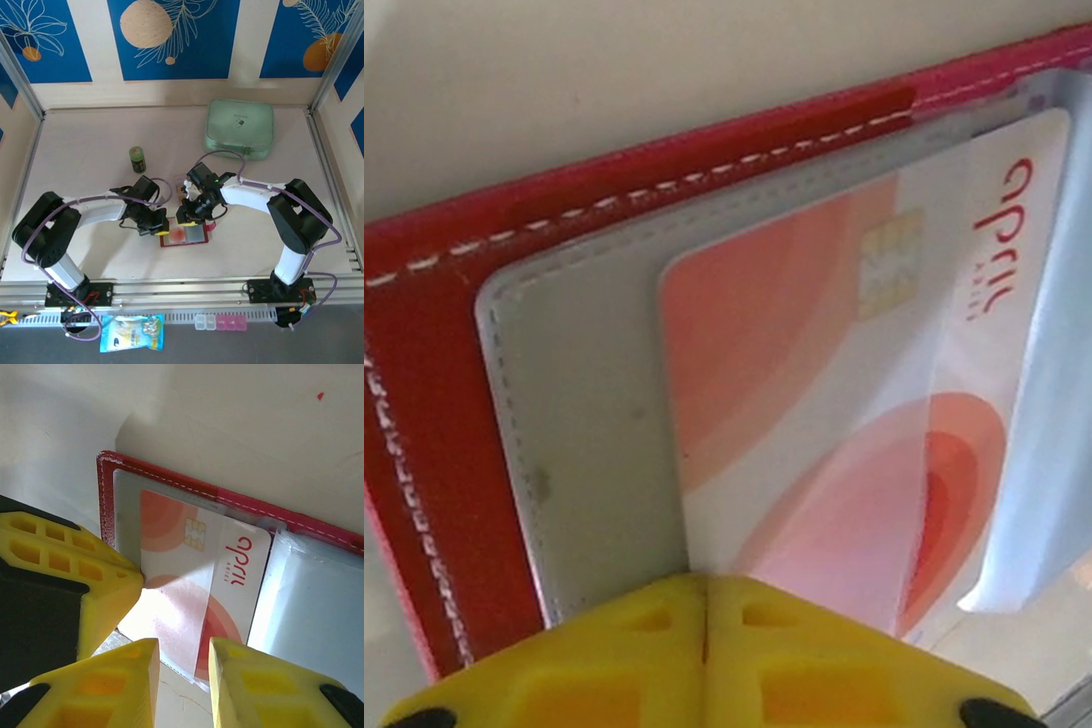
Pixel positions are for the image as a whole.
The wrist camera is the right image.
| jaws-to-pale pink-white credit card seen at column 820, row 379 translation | Right 1.2cm, up 2.8cm, forward 0.6cm. |
